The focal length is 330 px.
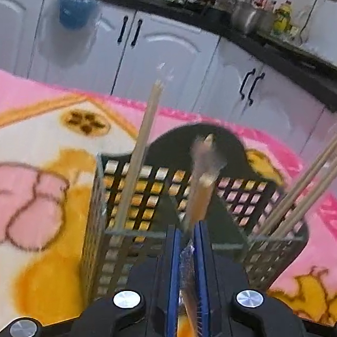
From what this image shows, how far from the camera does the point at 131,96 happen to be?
1540 millimetres

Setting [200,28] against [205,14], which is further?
[205,14]

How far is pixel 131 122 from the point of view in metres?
0.610

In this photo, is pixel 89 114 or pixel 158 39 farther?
pixel 158 39

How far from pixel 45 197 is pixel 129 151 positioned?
185mm

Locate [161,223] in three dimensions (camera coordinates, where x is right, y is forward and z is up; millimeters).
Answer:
(-6, 274, -46)

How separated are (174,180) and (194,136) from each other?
1.75 inches

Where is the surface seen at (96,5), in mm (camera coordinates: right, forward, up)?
(-296, 1205, 658)

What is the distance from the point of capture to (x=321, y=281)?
1.186 ft

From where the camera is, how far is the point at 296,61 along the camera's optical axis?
1041 millimetres

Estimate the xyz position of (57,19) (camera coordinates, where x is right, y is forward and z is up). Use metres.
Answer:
(-0.488, 1.265, 0.638)

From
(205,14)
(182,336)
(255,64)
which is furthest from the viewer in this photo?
(205,14)

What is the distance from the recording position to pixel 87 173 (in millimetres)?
434

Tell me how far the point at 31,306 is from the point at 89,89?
4.449 feet

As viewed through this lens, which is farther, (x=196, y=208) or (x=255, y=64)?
(x=255, y=64)

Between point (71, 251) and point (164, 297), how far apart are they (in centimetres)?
25.6

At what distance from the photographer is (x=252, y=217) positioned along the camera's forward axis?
1.073 ft

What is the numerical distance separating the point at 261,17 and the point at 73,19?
34.26 inches

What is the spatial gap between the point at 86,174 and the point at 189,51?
1.177 metres

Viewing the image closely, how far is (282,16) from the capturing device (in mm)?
1654

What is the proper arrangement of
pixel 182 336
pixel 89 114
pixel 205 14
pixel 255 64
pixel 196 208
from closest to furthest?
pixel 196 208, pixel 182 336, pixel 89 114, pixel 255 64, pixel 205 14

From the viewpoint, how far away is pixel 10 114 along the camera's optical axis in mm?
493

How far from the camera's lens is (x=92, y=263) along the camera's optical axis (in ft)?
0.754
